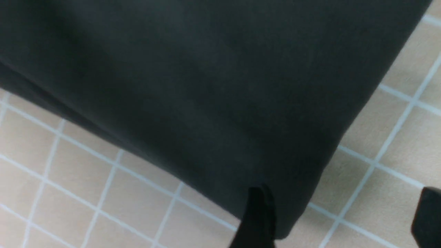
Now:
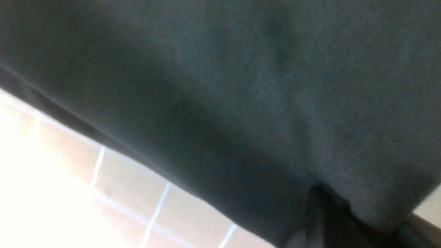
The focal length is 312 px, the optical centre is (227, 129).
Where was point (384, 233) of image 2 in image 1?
on the gripper
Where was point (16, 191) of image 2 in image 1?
out of view
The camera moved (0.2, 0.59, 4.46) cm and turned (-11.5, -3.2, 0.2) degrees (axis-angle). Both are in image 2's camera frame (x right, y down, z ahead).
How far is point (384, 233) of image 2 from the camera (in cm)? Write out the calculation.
Match in image 1: it moves with the camera, so can't triangulate
Estimated depth: about 8.9 cm
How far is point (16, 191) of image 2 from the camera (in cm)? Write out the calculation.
Match in image 1: out of view, so can't triangulate
Estimated depth: about 23.5 cm
